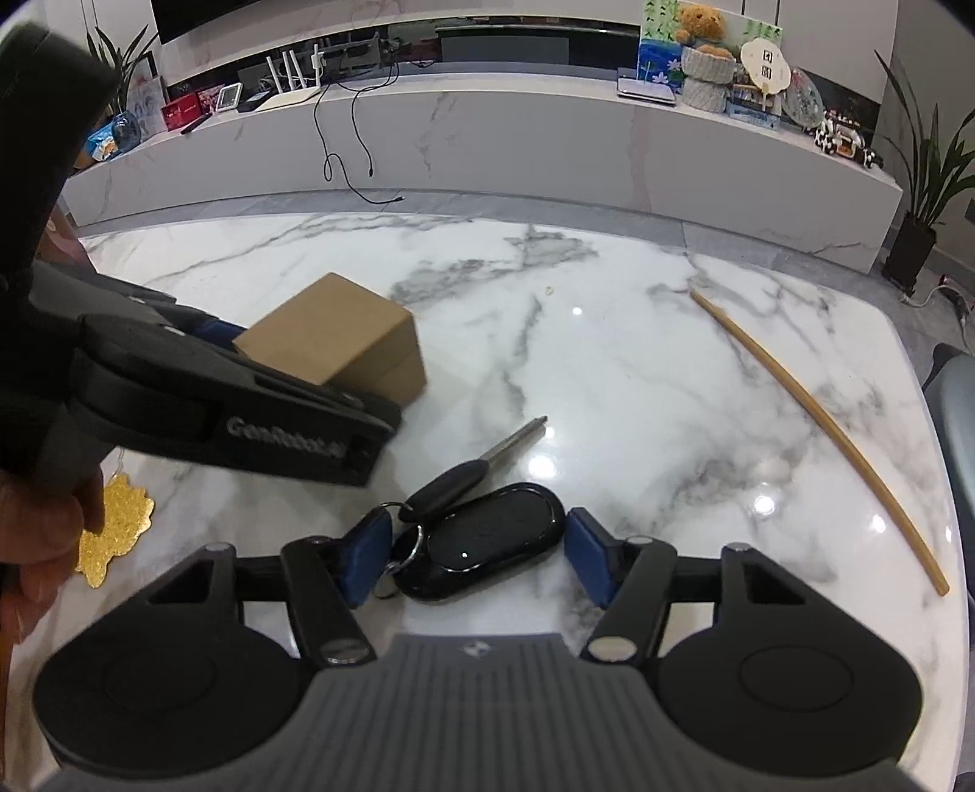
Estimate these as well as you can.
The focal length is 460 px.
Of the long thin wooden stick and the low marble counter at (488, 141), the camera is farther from the low marble counter.
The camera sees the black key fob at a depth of 6 in.
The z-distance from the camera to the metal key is 7 in.
